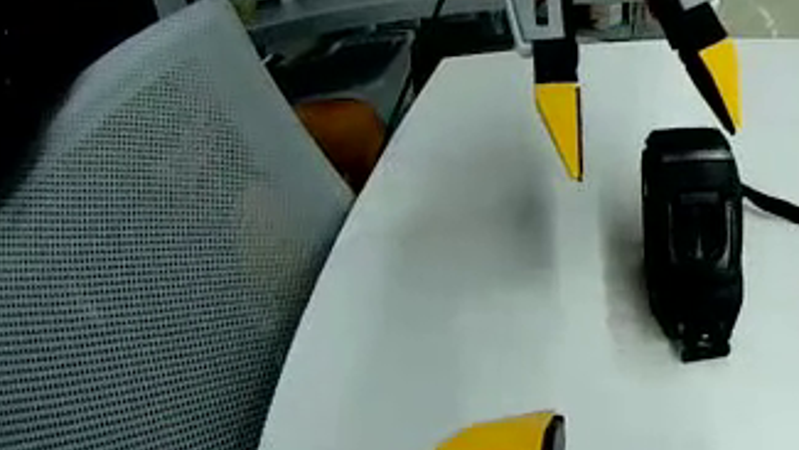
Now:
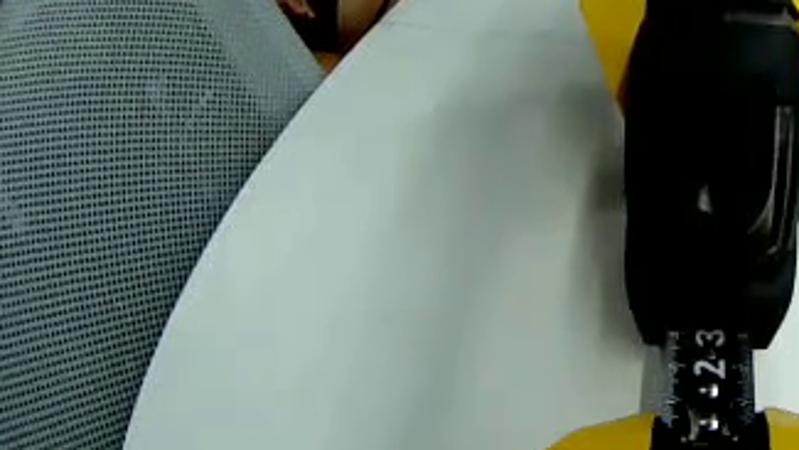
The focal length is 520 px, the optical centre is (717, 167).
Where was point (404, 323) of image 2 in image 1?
[496, 352]
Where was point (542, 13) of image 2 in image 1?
[520, 137]
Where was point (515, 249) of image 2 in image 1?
[559, 296]
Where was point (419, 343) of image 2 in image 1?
[511, 361]
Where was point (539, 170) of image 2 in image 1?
[559, 247]
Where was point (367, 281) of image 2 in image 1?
[457, 332]
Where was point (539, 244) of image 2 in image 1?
[575, 291]
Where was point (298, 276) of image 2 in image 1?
[396, 339]
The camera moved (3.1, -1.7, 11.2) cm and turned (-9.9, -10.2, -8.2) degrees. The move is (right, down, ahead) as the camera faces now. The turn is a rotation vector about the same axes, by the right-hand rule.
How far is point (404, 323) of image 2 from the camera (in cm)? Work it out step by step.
In image 1: (496, 352)
Lens distortion: too large to triangulate
Estimated depth: about 14.8 cm
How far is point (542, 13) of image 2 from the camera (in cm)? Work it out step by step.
In image 1: (520, 137)
Lens distortion: too large to triangulate
Estimated depth: about 30.0 cm
